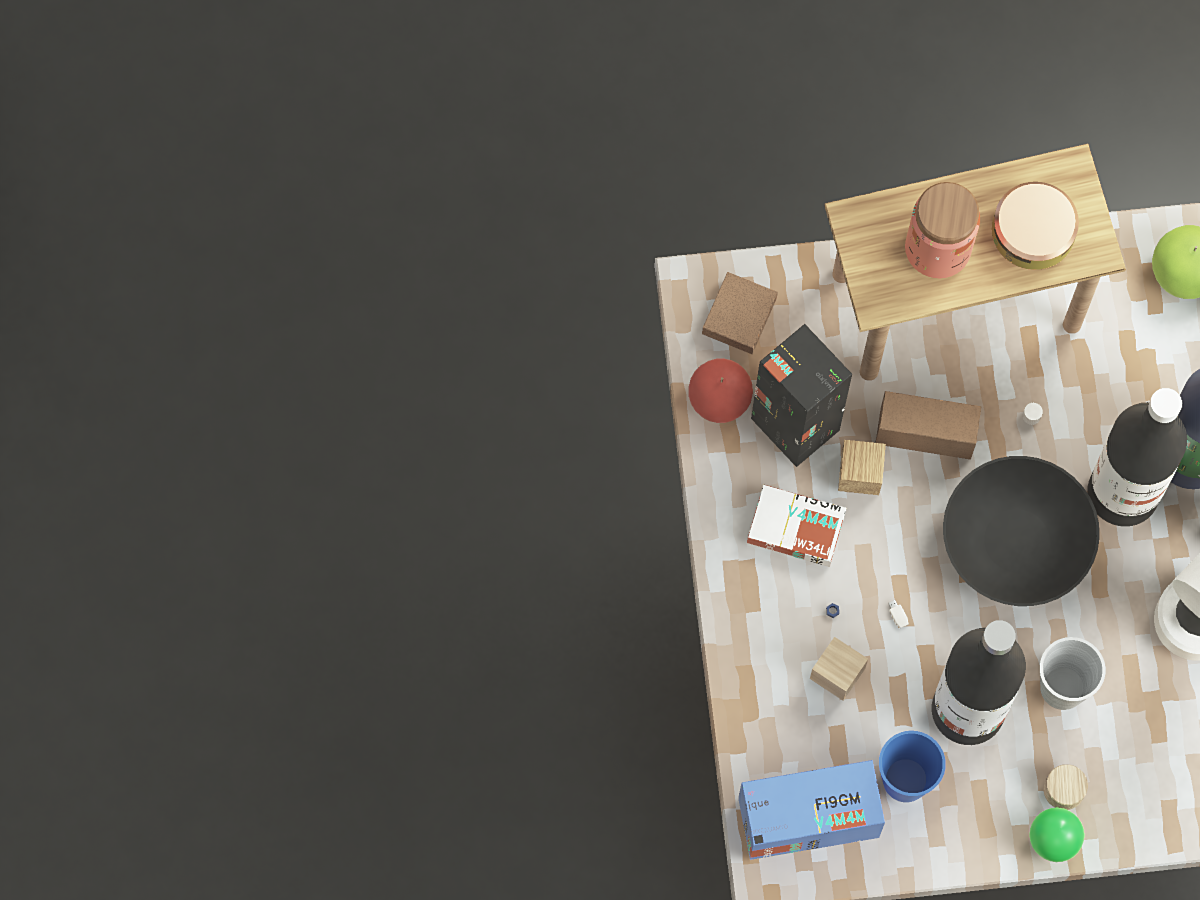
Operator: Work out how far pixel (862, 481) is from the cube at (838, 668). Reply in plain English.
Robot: Going straight from pixel (862, 481) to the cube at (838, 668) covers 0.20 m.
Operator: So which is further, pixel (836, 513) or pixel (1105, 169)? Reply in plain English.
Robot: From the camera's viewpoint, the farther of pixel (836, 513) and pixel (1105, 169) is pixel (1105, 169).
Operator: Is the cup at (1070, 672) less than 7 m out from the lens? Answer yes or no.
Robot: Yes.
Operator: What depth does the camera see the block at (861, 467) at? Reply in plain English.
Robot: The camera sees the block at (861, 467) at a depth of 4.02 m.
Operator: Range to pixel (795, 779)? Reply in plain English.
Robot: The range from the camera to pixel (795, 779) is 3.89 m.
